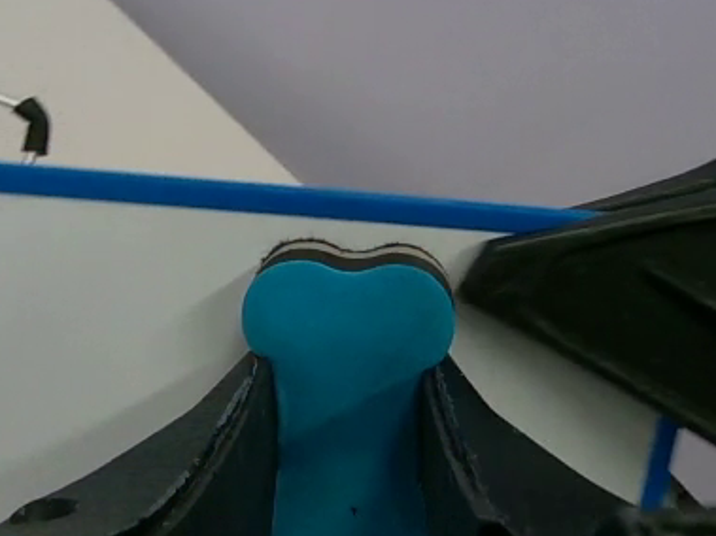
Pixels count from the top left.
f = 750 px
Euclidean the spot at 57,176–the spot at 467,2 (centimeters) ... 45.5
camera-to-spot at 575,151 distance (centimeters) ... 54.7
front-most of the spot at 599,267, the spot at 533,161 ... spot at 599,267
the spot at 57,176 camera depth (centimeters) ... 14.2
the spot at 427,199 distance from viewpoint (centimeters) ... 14.9
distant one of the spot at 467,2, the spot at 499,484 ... spot at 467,2
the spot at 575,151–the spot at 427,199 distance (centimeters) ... 43.0
